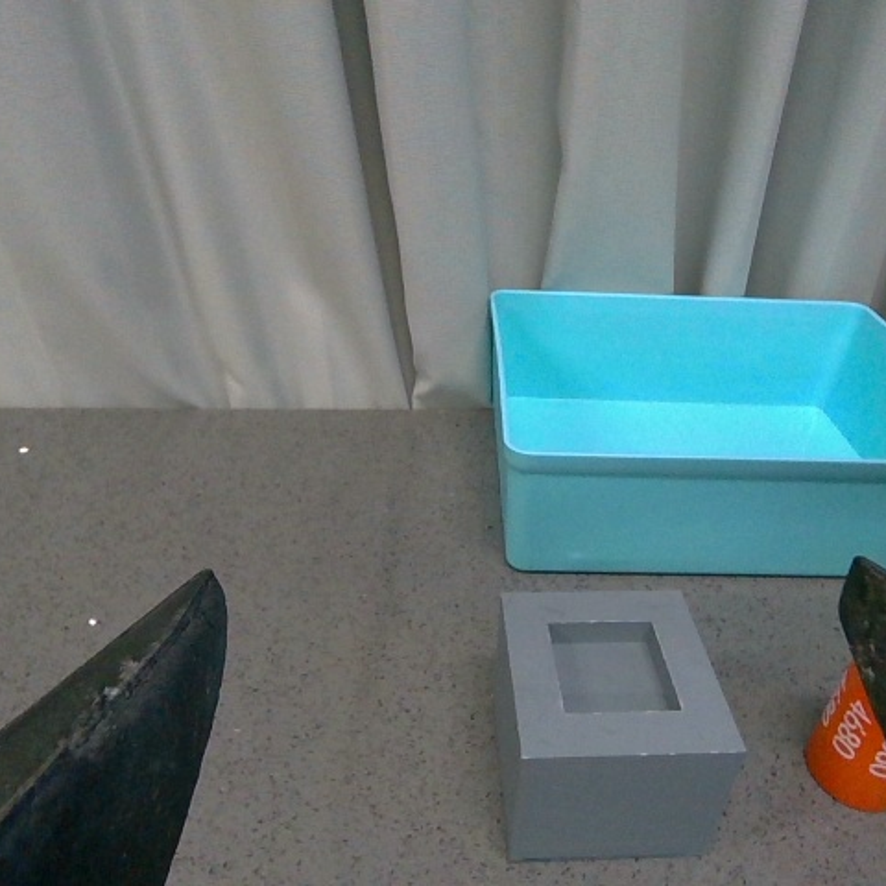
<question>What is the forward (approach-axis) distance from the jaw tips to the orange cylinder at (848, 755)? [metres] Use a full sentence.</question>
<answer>The approach depth from the fingertips to the orange cylinder at (848, 755) is about 0.15 m.</answer>
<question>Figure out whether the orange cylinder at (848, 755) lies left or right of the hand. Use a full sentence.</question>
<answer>With respect to the fingers, the orange cylinder at (848, 755) is located on the right.</answer>
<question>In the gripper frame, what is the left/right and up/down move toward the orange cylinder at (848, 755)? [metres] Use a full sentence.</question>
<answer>The alignment correction needed for the orange cylinder at (848, 755) in the gripper's own frame is 0.17 m to the right and 0.23 m down.</answer>
